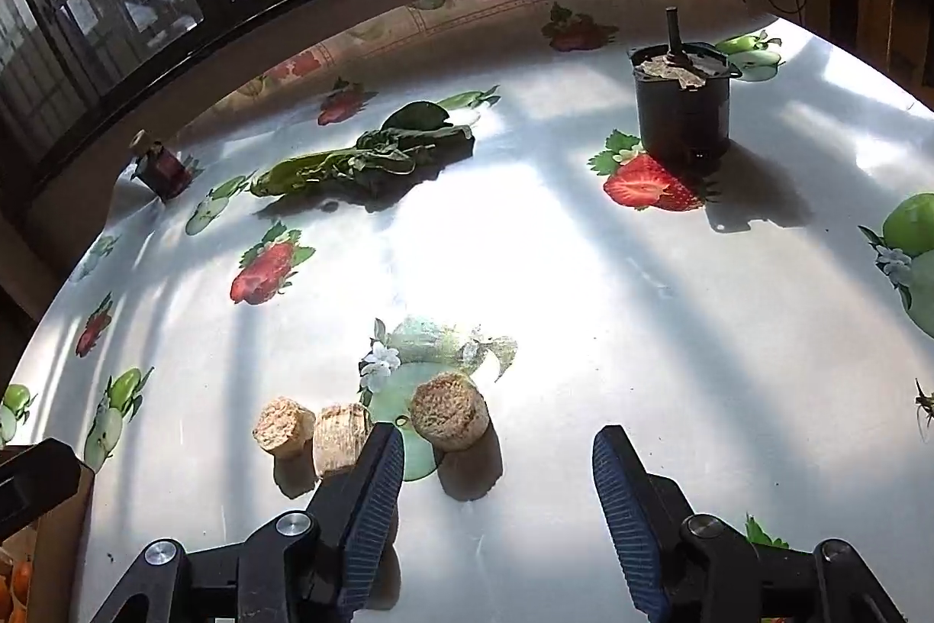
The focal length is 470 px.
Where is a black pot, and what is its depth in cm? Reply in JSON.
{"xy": [682, 124], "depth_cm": 23.1}
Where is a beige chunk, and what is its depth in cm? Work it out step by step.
Position in the image: (449, 413)
Endpoints: (426, 382), (471, 444)
Size in the image = √((471 − 426)² + (444 − 382)²) = 77 px
Real size ≈ 2.9 cm
Depth = focal length × real size ÷ size in the image = 470 × 2.9 ÷ 77 = 17.7 cm
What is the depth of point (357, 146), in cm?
32.8
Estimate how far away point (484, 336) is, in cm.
21.4
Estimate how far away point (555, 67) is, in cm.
38.4
